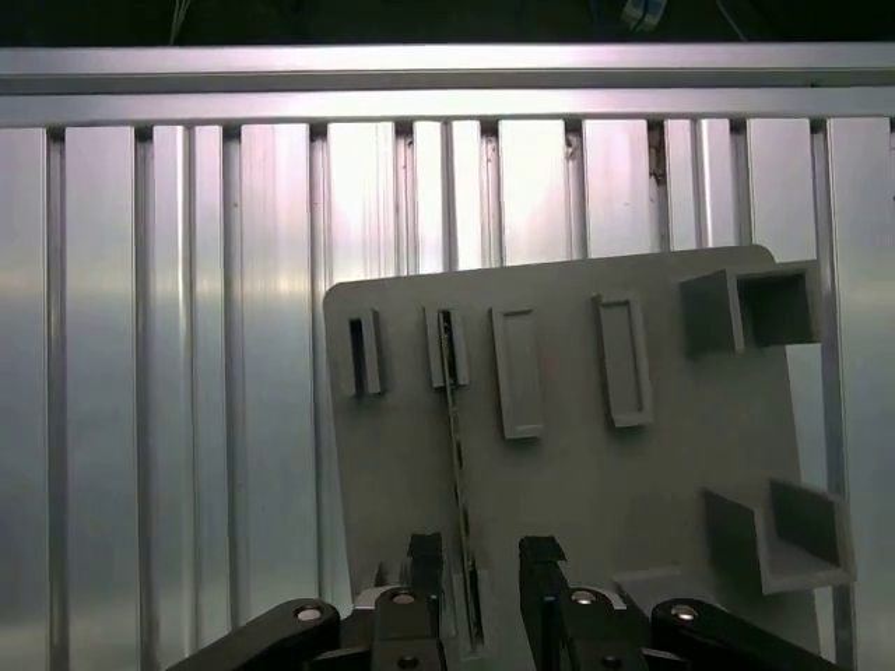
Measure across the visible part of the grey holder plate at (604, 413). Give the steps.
Actual size ≈ 20.4 cm
Edge pixels: (342, 478), (795, 446)
Size in pixels = √((795 − 342)² + (478 − 446)²) = 454 px
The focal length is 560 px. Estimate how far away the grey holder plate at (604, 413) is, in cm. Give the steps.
Distance from the camera = focal length × actual size / size in pixels = 560 × 20.4 / 454 = 25.2 cm
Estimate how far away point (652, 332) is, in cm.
24.8
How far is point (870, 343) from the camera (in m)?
0.260
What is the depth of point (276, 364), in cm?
25.1
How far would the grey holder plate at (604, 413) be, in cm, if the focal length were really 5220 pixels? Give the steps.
Distance from the camera = focal length × actual size / size in pixels = 5220 × 20.4 / 454 = 234.6 cm
